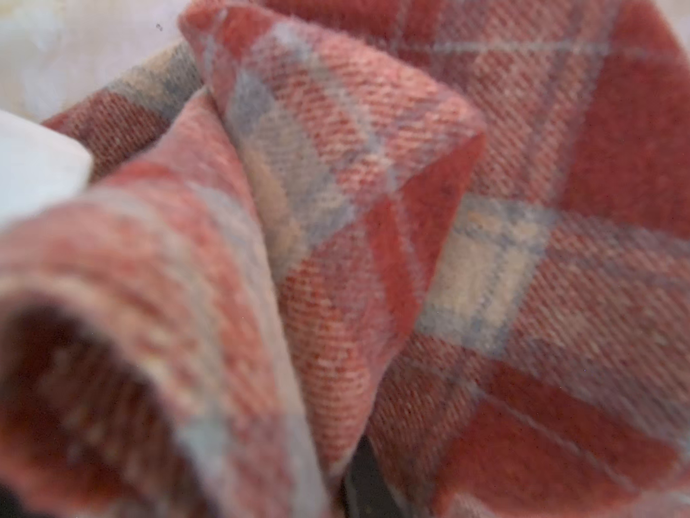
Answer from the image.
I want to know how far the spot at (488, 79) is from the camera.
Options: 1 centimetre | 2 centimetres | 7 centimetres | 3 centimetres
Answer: 7 centimetres
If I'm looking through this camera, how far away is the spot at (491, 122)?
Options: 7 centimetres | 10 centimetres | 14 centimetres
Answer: 7 centimetres
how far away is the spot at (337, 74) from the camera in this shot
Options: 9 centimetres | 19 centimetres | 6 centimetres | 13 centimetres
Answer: 6 centimetres
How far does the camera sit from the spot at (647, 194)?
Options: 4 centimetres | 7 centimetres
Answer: 7 centimetres
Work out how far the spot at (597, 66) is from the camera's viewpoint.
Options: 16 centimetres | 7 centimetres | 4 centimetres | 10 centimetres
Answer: 7 centimetres
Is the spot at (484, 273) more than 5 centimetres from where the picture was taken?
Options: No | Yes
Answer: Yes
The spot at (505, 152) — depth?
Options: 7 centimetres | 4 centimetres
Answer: 7 centimetres
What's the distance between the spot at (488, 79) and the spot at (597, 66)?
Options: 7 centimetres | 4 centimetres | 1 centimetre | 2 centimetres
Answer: 2 centimetres
